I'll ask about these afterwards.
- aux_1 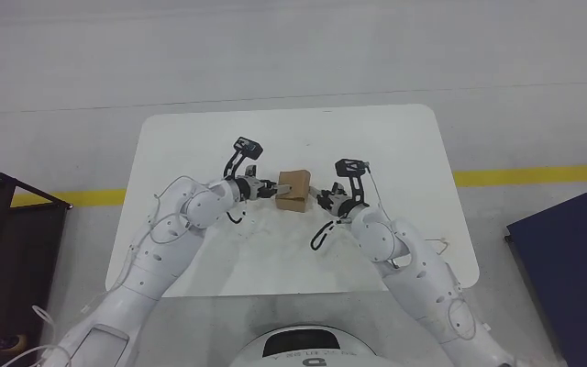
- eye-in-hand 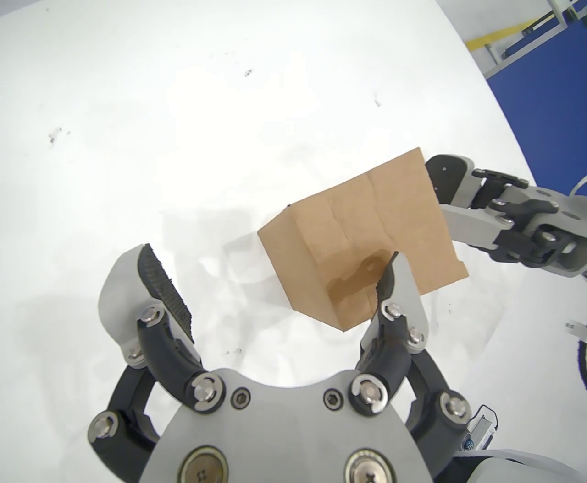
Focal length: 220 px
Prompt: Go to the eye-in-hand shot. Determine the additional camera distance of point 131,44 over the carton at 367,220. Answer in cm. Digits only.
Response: 6.1

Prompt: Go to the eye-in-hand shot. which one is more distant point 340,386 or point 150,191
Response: point 150,191

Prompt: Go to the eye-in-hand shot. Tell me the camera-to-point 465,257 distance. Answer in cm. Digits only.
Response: 29.2

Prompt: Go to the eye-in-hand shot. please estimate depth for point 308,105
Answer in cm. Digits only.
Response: 23.3

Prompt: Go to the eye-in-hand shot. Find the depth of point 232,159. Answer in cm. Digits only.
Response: 19.8

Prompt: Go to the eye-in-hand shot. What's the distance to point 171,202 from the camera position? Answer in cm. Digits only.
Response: 17.6

